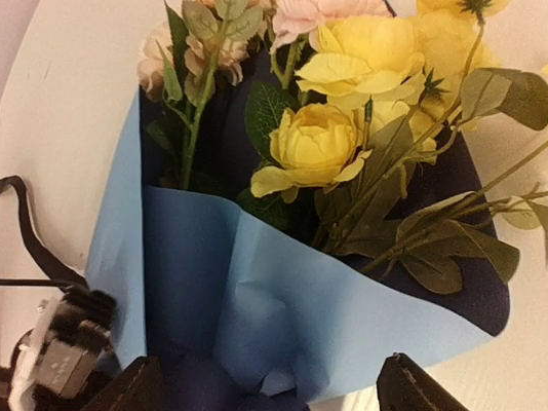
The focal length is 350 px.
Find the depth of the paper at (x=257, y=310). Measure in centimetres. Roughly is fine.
17cm

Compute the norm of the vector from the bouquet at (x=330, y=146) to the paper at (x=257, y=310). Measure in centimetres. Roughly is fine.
9cm

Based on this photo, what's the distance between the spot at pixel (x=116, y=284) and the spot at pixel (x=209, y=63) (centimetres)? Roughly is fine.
14cm

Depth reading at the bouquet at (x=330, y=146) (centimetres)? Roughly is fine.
16cm

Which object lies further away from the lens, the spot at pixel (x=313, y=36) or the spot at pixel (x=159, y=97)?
The spot at pixel (x=159, y=97)

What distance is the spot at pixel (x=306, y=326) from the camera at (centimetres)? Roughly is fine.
16cm

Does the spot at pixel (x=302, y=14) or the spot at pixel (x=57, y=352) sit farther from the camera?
The spot at pixel (x=302, y=14)

